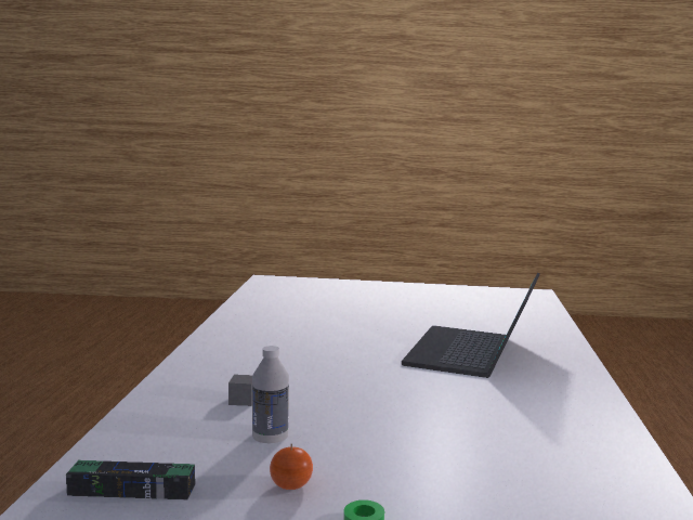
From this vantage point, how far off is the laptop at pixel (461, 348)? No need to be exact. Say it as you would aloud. one hundred eighty centimetres
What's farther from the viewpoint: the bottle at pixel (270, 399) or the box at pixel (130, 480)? the bottle
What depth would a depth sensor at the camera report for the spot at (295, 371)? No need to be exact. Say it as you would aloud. one hundred sixty-six centimetres
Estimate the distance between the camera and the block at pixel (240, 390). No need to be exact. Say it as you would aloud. one hundred forty-six centimetres
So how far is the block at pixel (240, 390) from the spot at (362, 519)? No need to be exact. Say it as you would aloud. fifty centimetres
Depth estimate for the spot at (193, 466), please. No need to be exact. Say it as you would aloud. one hundred fifteen centimetres
